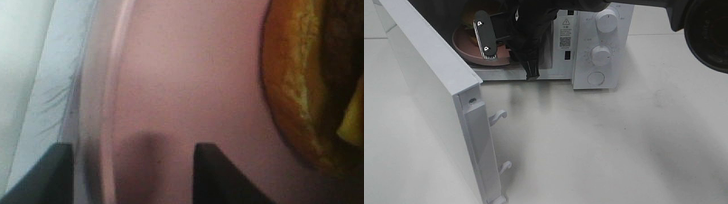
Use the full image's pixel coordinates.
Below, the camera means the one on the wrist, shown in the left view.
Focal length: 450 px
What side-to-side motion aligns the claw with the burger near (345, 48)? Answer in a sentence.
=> To be in line with the burger near (345, 48), the fingertips should slide 72 millimetres to the right.
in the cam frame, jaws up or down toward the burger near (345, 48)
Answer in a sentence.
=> Pointing the TCP at the burger near (345, 48) means moving it in the image up.
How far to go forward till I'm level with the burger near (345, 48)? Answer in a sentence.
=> The along-axis distance from the fingertips to the burger near (345, 48) works out to 42 millimetres.
